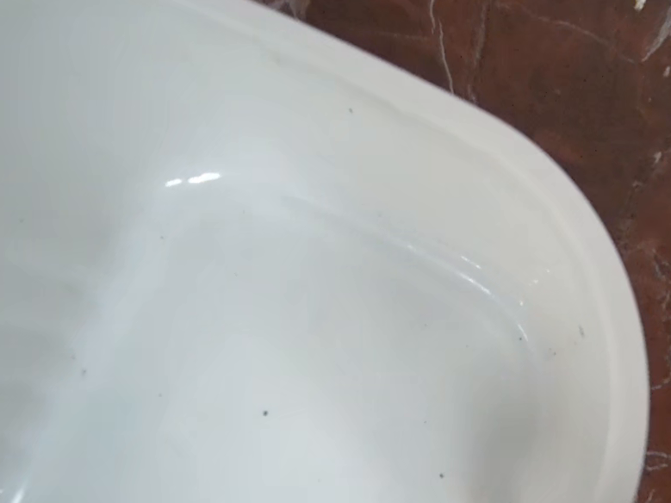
Could you estimate how far the point at (x=266, y=222) is from the camera? Give it in cm. Tell me briefly. Answer: Estimated at 18.6 cm.
How far into the scene is the point at (x=562, y=37), counting from the camera? Give it in cm. Tell me briefly. Answer: Somewhere near 16.4 cm.
Tell me the distance from the camera to the point at (x=223, y=443). Give it in cm. Tell me briefly. Answer: Roughly 17.6 cm.
At what distance from the camera does the point at (x=268, y=239) appear? Give it in cm. Answer in a sentence. Answer: It's 18.4 cm away.
distance camera the point at (x=382, y=388)
Give it in cm. Tell me briefly. Answer: About 16.1 cm.
how far away is the point at (x=85, y=96) from the camera in this shot
Give it in cm. Answer in a sentence. Answer: The camera is 16.2 cm from the point at (x=85, y=96).
How far would I have to move to get from the point at (x=268, y=239) to the point at (x=562, y=37) in a straight line? Give it in cm. Answer in a sentence. Answer: I'd say 10.2 cm.
How far into the scene is the point at (x=187, y=371), counting from the camera? Give it in cm. Tell me briefly. Answer: About 18.5 cm from the camera.
